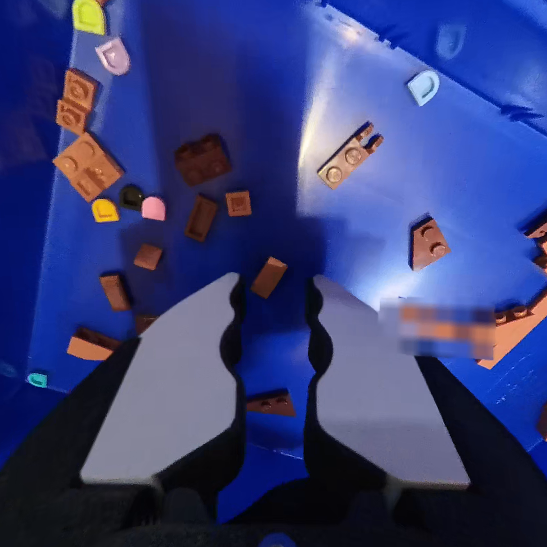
Any idea how far the surface at [170, 275] is from the small slope at [268, 276] in mm? Roughly is fine.
Answer: about 40 mm
In three-dimensional space, how far apart are the surface at [362, 264] and the surface at [88, 291] in mm? Roughly is fine.
Answer: about 111 mm
depth from camera for the small slope at [268, 276]
[mm] Roughly is fine.
Answer: about 141 mm
So which is further, the surface at [88, 291] or the surface at [338, 166]?
Answer: the surface at [88, 291]
